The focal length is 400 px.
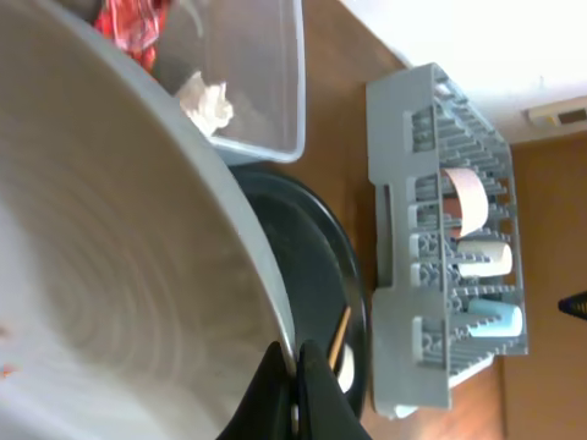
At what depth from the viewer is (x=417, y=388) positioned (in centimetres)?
49.5

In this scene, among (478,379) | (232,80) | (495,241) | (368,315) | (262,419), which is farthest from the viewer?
(478,379)

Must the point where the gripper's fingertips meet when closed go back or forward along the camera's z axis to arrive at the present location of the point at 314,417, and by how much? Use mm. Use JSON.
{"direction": "back", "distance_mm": 35}

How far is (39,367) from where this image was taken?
5.51 inches

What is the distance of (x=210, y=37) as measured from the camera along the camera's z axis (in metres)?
0.371

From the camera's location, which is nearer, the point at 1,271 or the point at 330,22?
the point at 1,271

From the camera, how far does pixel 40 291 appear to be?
132 millimetres

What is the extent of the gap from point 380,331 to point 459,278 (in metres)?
0.316

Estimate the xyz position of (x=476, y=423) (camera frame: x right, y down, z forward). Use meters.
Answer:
(0.391, 0.435, 0.836)

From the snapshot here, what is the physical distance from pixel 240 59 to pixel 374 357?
1.337ft

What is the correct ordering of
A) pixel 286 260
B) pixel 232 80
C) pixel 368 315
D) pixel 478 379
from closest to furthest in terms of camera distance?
pixel 232 80, pixel 286 260, pixel 368 315, pixel 478 379

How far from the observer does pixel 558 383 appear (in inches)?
38.26

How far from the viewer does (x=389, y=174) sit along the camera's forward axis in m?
0.553

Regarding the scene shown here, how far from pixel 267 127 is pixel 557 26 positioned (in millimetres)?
599

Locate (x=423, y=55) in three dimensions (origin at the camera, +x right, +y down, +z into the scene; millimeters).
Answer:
(237, -299, 718)

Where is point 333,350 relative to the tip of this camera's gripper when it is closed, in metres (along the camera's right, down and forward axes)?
(0.046, 0.118, 0.368)

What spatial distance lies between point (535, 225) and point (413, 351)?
0.709 metres

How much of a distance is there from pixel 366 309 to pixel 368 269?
68 millimetres

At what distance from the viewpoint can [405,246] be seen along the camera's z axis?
0.528 m

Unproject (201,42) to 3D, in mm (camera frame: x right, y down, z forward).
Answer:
(-84, -162, 362)

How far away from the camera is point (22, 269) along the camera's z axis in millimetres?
130

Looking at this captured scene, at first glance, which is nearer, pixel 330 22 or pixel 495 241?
pixel 330 22

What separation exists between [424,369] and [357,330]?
0.320 feet

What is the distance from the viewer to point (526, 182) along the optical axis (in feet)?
3.409

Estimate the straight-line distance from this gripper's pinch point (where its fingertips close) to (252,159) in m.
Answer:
0.209

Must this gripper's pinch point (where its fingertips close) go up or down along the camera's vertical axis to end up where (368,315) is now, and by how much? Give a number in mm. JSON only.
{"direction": "down", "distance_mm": 92}
